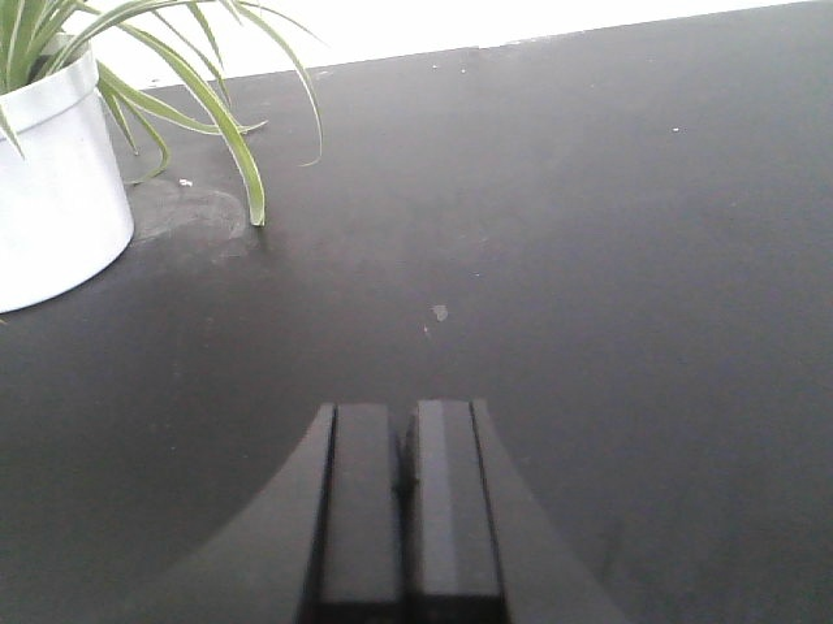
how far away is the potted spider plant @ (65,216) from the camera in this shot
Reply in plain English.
0.400 m from the camera.
